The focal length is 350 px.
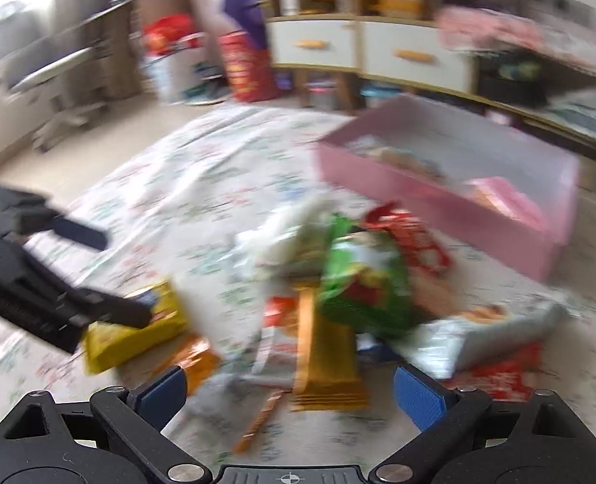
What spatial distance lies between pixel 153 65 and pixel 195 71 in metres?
0.232

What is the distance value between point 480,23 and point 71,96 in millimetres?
2501

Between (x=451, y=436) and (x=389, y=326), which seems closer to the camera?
(x=451, y=436)

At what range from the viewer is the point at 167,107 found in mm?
1807

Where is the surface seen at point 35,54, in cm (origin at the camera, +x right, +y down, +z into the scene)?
(-166.4, -128.9, 159.6)

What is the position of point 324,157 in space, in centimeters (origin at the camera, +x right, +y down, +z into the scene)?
(2.7, -8.7, 35.7)

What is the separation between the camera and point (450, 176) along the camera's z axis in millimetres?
371

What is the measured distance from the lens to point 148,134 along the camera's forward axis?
151.8 cm

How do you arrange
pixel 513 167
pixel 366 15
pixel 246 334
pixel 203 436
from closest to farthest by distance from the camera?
pixel 203 436, pixel 246 334, pixel 513 167, pixel 366 15

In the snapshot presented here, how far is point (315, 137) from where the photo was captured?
460mm

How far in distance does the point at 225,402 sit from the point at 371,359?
0.095 meters

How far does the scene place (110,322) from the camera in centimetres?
18.1

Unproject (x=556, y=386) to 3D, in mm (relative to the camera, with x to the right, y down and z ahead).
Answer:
(178, 92, 181)

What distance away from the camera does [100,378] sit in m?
0.222

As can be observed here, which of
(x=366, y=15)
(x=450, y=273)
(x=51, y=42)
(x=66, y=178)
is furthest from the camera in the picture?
(x=51, y=42)

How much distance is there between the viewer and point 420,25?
2.943 feet

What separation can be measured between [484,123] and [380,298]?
33.5 centimetres

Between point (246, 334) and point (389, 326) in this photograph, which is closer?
point (389, 326)

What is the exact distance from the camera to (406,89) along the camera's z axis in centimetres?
111.4

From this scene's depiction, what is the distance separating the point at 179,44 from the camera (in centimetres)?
154.7

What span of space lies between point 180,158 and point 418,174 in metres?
0.317

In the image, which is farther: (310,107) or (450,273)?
(310,107)

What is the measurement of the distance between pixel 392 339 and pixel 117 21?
250.5cm
